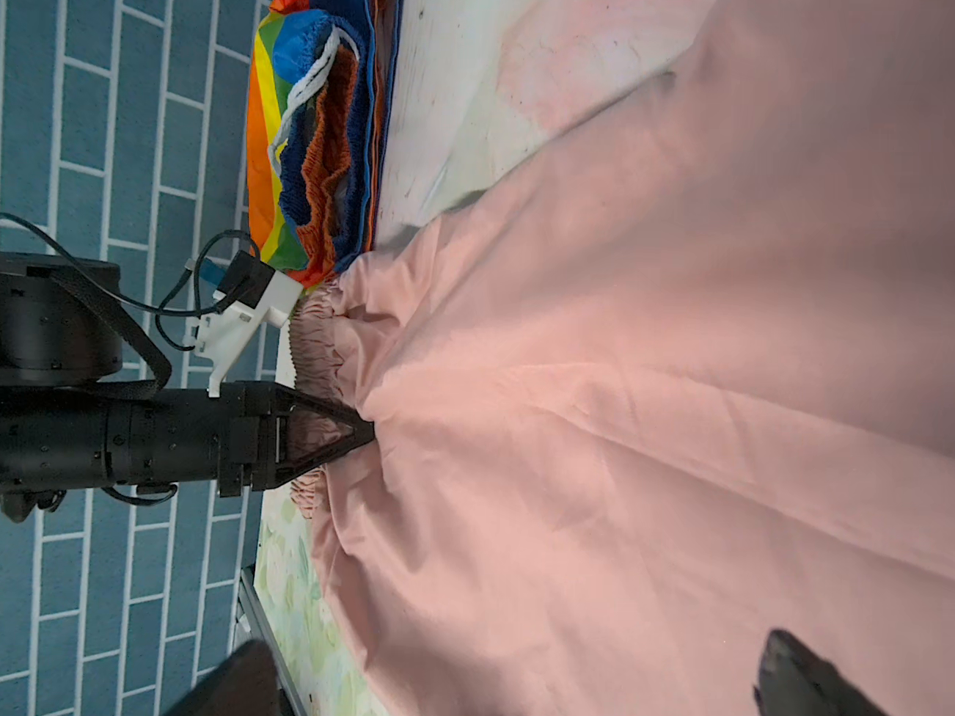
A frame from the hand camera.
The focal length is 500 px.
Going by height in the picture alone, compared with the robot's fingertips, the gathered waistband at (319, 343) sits higher.
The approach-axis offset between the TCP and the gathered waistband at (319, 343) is 0.247m.
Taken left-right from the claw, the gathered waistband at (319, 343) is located 0.124m left.
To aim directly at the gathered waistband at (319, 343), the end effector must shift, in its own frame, down.
